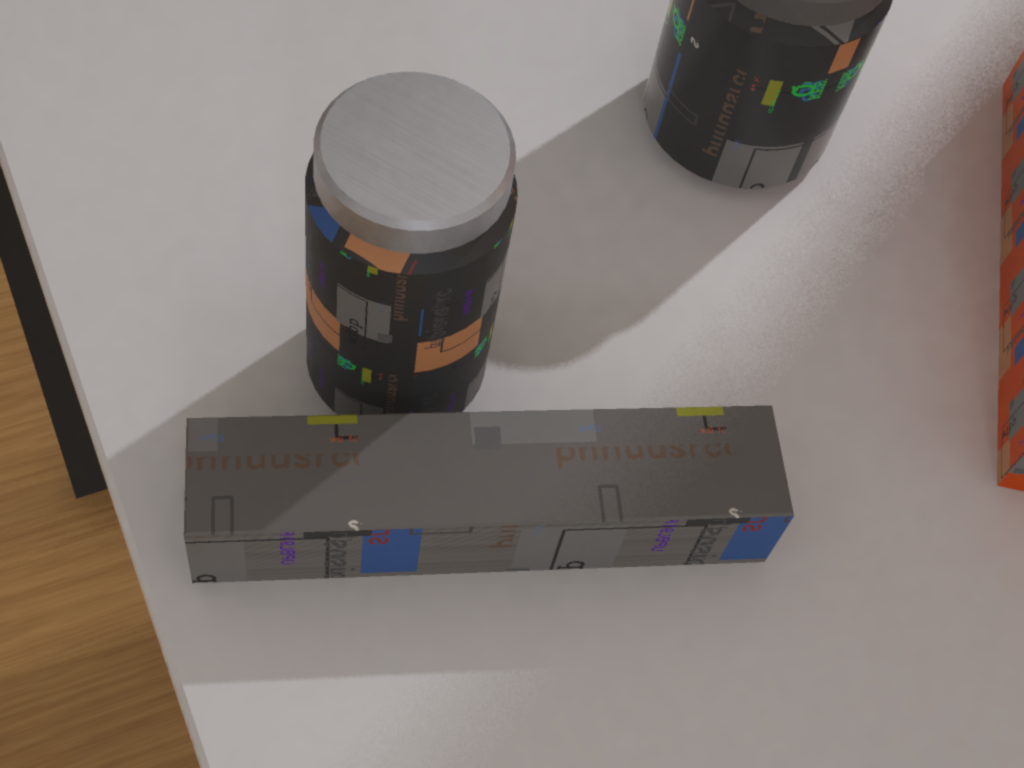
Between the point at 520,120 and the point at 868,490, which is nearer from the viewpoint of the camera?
the point at 868,490

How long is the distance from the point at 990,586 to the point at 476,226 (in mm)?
230

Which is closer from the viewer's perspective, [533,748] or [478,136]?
[478,136]

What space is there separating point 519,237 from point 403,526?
0.501 feet

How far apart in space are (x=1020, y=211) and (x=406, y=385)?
10.21 inches

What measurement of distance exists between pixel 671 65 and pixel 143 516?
0.839ft

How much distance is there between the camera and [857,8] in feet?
1.687

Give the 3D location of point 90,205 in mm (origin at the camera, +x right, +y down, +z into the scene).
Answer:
(-158, -67, 556)

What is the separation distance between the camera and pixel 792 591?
50.9cm

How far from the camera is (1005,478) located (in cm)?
53.3

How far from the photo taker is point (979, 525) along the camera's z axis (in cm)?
53.0

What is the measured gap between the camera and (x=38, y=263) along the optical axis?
1.779 feet

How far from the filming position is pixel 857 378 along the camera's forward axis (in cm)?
55.6

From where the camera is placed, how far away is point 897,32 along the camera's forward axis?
65.0 centimetres

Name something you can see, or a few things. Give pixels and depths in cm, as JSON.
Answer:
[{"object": "box", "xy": [481, 492], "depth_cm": 47.1}]

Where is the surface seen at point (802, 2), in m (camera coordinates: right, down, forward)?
(0.099, -0.130, 0.506)

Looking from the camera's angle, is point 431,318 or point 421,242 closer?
point 421,242

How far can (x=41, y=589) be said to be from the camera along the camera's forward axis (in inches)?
51.17
